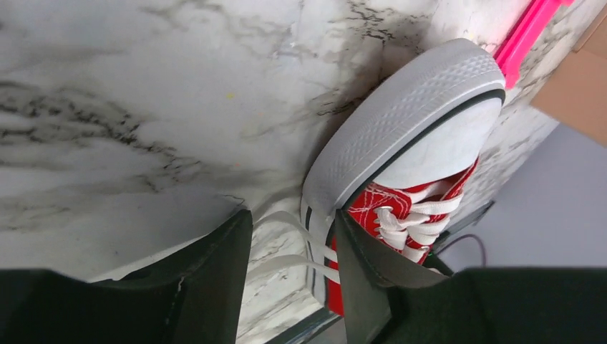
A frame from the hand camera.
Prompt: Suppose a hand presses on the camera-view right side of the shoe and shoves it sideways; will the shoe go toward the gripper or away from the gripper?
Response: toward the gripper

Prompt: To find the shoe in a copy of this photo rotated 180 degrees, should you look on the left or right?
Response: left

